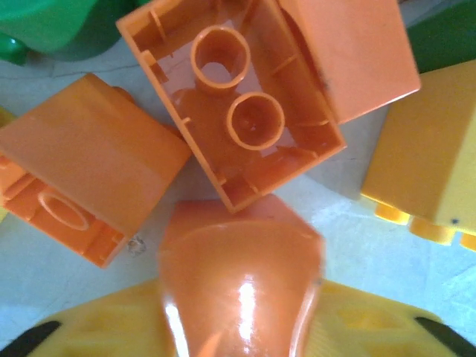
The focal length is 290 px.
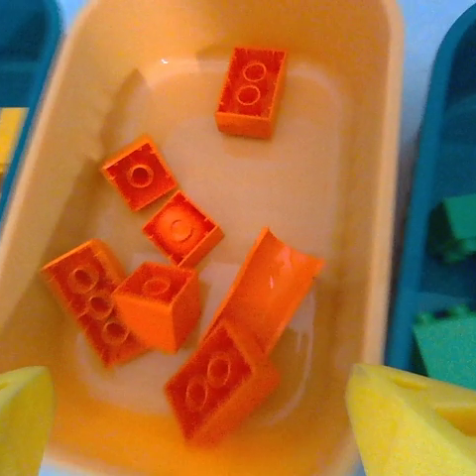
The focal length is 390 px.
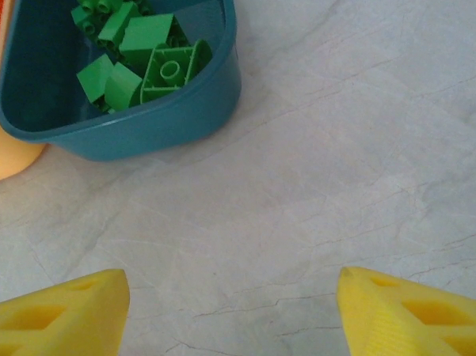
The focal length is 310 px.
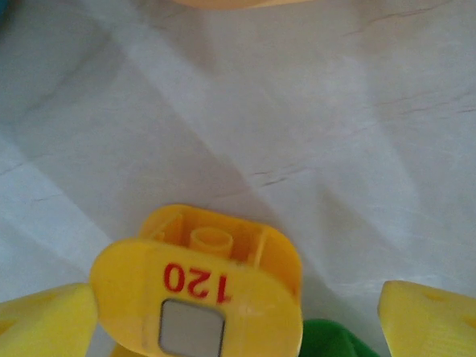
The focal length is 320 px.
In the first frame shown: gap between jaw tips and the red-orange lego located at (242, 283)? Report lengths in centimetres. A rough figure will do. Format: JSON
{"answer_cm": 4}
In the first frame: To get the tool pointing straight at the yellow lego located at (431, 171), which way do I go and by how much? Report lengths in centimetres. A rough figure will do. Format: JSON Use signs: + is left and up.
{"left_cm": -5, "up_cm": 4}
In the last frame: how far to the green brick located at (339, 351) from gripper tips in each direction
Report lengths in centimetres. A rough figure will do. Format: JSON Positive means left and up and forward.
{"left_cm": -4, "up_cm": -4, "forward_cm": 1}
